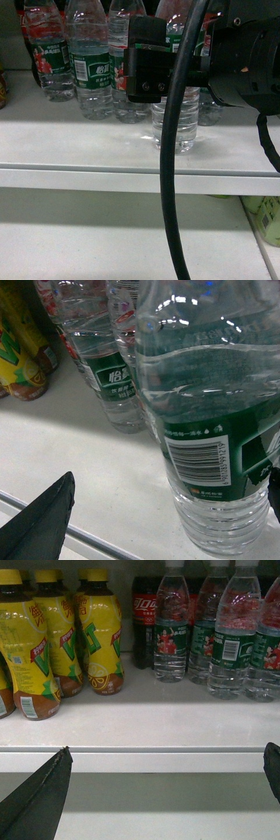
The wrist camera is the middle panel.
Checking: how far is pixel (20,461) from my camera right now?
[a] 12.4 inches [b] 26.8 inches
[a]

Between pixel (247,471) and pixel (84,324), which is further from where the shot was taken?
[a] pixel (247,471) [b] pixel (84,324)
[b]

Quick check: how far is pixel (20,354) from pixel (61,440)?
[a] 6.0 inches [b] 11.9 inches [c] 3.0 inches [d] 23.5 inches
[a]

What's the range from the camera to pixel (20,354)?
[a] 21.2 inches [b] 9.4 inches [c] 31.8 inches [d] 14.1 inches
[d]

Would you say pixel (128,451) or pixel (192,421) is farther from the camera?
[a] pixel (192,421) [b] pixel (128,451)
[b]

